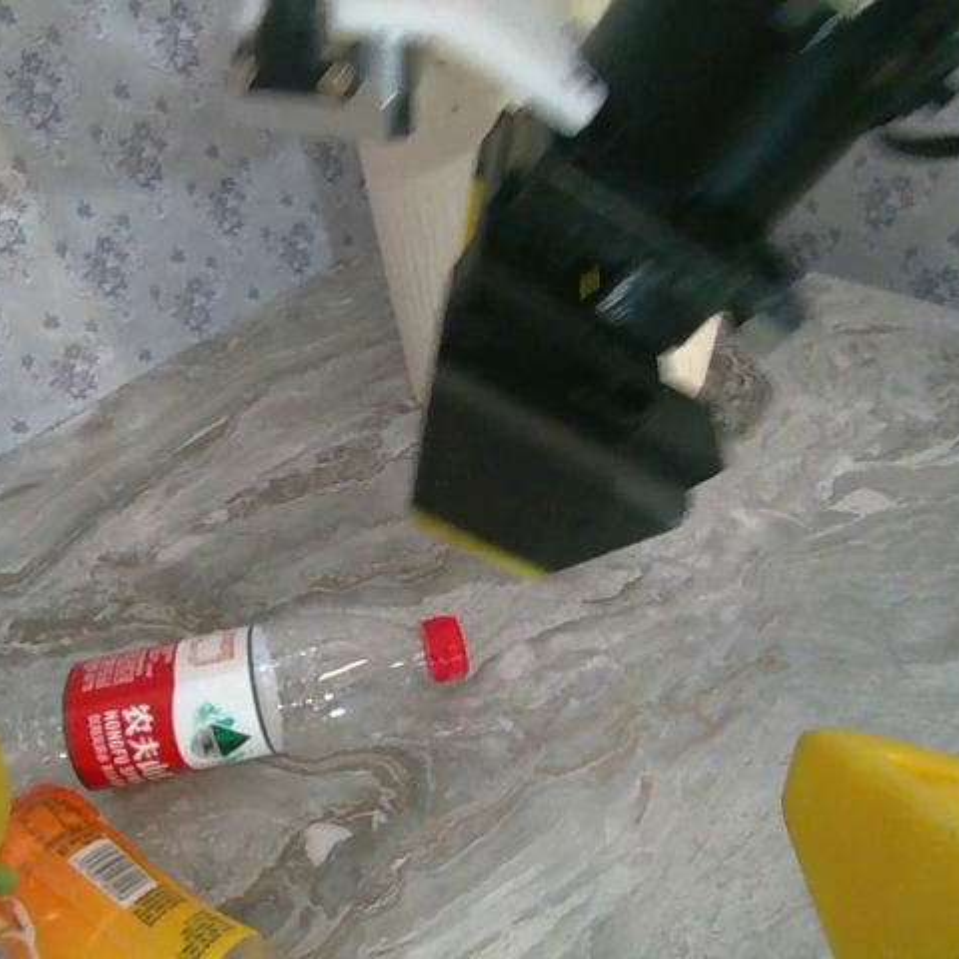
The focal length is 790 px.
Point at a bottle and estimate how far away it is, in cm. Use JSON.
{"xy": [298, 684], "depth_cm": 42.7}
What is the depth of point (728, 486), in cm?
48.6
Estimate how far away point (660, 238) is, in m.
0.14
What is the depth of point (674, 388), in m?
0.16
